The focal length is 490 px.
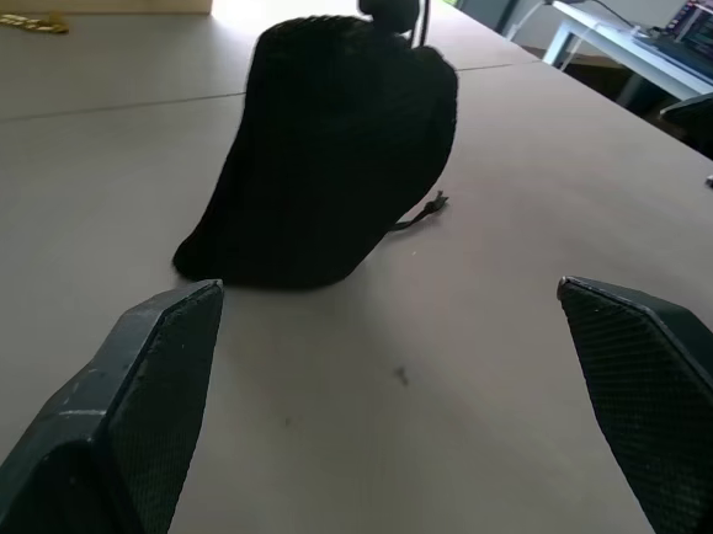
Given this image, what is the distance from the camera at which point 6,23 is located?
0.862ft

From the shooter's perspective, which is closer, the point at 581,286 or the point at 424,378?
the point at 581,286

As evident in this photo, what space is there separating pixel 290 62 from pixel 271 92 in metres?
0.010

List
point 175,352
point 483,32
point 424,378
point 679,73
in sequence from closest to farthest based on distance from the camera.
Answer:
point 175,352, point 424,378, point 483,32, point 679,73

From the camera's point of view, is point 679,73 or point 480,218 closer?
point 480,218

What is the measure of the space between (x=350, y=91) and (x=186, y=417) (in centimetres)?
10.6

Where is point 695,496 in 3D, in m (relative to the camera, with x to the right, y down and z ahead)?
(0.045, 0.030, 0.065)

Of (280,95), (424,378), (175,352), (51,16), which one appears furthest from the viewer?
(51,16)

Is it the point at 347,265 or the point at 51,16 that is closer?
the point at 347,265

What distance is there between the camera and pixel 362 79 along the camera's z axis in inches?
5.73

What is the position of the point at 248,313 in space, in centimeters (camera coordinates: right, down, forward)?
(-4.1, 1.7, 18.4)

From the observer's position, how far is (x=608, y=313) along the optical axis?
85 millimetres

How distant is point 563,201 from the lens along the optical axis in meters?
0.348

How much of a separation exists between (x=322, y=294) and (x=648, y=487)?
0.143 m

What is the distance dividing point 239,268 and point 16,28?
218mm

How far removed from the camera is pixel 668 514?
0.070m

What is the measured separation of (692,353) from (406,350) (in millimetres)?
136

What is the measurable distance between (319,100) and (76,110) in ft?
0.515

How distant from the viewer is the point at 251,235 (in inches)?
6.79

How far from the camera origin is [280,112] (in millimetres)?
147

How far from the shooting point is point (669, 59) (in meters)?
1.237

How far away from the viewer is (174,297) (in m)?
0.084

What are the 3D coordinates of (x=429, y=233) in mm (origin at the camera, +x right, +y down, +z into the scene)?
(39, -18, 265)
